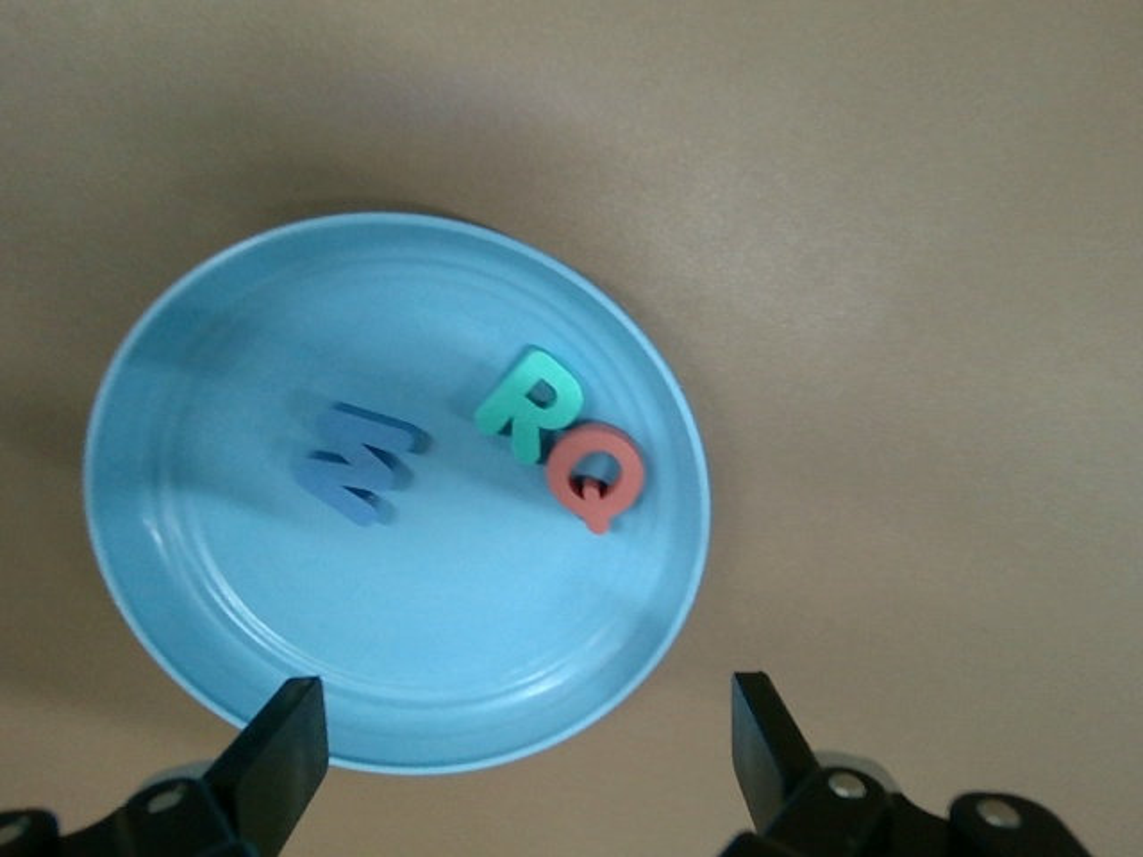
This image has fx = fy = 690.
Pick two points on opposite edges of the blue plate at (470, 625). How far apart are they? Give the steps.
True size ≈ 19.4 cm
Edges: (105, 376), (689, 604)
Apparent size = √((689 − 105)² + (604 − 376)²) = 627 px
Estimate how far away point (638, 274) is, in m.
0.225
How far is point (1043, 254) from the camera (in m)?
0.230
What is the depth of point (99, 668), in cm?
26.0
